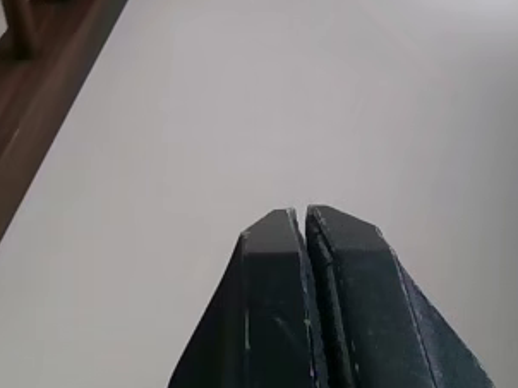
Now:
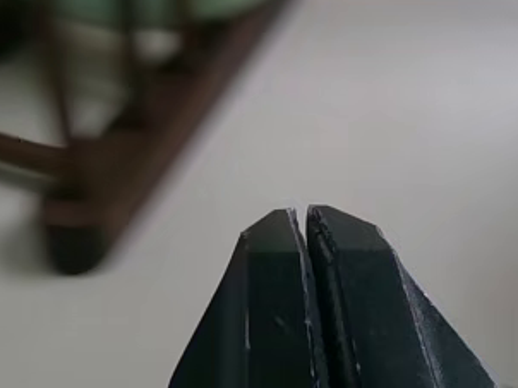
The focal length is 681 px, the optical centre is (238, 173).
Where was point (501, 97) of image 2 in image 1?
[398, 65]
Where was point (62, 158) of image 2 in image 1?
out of view
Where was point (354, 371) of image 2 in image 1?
on the gripper
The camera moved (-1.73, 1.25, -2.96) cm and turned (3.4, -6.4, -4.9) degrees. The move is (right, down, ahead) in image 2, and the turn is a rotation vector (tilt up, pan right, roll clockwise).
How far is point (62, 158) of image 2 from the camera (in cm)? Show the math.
Match in image 1: out of view, so can't triangulate
Depth by eye ≈ 19.1 cm
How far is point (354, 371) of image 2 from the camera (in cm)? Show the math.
Match in image 1: it moves with the camera, so can't triangulate
Depth by eye ≈ 6.5 cm
